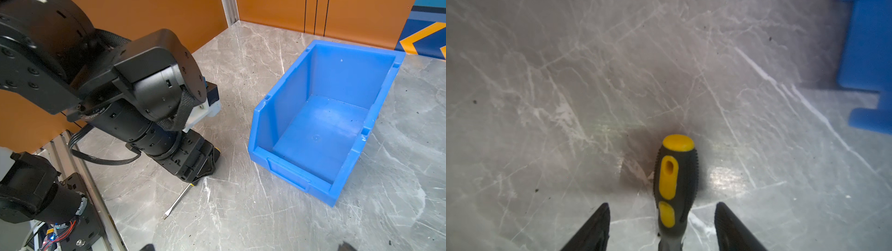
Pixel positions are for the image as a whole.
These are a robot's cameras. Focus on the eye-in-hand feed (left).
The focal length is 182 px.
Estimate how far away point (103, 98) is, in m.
0.17
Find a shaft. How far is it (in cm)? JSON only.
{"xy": [178, 199], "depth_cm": 34.9}
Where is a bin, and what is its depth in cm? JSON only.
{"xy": [285, 103], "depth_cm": 33.9}
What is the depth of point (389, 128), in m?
0.34
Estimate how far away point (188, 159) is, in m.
0.27
